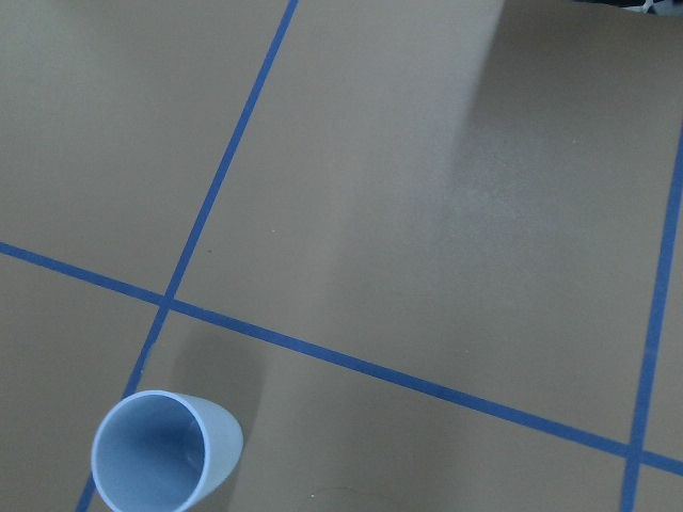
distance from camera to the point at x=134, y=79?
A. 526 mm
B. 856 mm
A. 526 mm
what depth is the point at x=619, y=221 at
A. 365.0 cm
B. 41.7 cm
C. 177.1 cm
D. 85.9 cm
B. 41.7 cm
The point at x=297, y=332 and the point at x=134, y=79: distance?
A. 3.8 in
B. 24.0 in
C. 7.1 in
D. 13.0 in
D. 13.0 in
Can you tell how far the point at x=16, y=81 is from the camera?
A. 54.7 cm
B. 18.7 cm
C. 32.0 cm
A. 54.7 cm
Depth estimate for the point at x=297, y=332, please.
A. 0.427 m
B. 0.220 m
A. 0.427 m
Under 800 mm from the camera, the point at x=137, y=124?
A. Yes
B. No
A. Yes
